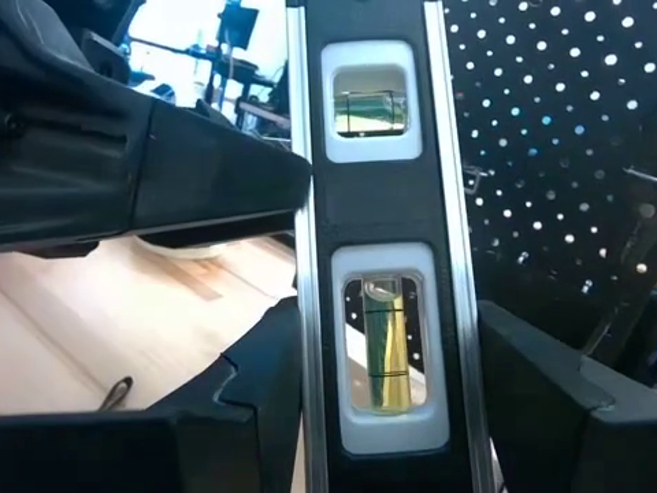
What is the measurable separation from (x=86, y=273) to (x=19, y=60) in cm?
41.2

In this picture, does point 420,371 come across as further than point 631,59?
No

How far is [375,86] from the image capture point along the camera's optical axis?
105 millimetres

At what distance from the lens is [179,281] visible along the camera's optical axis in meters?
0.494

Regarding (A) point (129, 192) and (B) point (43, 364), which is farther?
(B) point (43, 364)

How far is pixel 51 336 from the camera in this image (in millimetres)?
364

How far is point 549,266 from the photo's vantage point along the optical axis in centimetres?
33.8

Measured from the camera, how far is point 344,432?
9.0 cm

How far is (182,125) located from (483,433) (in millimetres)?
90

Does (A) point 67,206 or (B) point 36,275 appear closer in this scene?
(A) point 67,206

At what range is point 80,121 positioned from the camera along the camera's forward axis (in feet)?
0.331

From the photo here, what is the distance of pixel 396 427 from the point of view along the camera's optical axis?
90 mm

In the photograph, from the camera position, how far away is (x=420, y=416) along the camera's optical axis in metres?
0.090

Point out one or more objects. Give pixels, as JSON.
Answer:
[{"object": "vial window", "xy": [382, 341]}]

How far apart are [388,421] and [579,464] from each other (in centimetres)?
3.8

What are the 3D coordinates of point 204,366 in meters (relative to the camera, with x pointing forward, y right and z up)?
(0.379, -0.102, -0.099)

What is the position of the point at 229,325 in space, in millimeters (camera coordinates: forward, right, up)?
(444, -96, -77)

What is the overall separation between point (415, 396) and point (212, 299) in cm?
41.2
